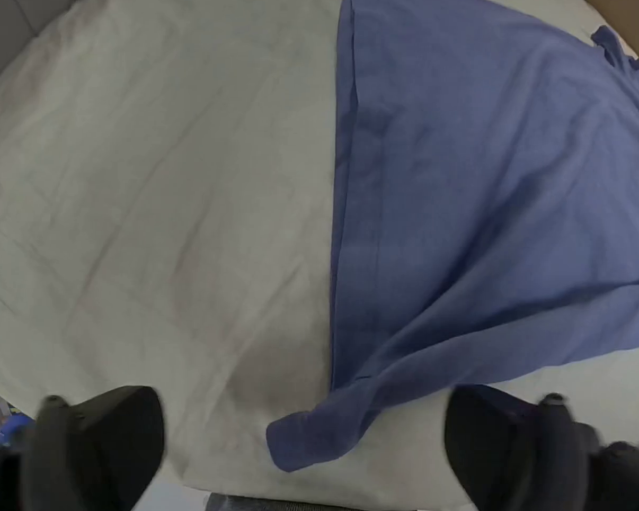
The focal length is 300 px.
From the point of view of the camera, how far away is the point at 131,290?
14.1cm

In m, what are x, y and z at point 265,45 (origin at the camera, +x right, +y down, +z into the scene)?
(-0.045, -0.183, 0.216)

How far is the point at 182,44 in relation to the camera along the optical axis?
22.1 centimetres

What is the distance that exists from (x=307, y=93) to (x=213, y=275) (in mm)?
142

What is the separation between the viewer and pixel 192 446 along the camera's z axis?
0.119 metres

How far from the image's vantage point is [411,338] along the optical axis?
0.135 m

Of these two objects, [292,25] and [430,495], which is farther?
[292,25]

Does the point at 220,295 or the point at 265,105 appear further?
the point at 265,105

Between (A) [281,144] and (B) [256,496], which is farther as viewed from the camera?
(A) [281,144]

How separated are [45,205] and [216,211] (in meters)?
0.147

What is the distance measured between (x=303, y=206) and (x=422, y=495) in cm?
16.7

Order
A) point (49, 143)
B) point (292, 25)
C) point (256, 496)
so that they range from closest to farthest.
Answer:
point (256, 496) → point (49, 143) → point (292, 25)

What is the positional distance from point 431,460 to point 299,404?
0.245ft

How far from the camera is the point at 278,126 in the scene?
0.596 ft

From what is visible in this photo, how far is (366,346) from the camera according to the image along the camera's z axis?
136 millimetres

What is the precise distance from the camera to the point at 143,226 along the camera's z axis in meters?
0.154

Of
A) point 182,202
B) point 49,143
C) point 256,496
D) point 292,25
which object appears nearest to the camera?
point 256,496

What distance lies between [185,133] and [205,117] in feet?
0.059

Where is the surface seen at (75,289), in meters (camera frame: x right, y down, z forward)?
(-0.145, 0.022, 0.139)

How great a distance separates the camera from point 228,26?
0.230 m

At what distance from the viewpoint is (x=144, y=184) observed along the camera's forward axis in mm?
165

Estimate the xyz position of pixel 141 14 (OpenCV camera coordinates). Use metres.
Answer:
(-0.226, -0.312, 0.256)
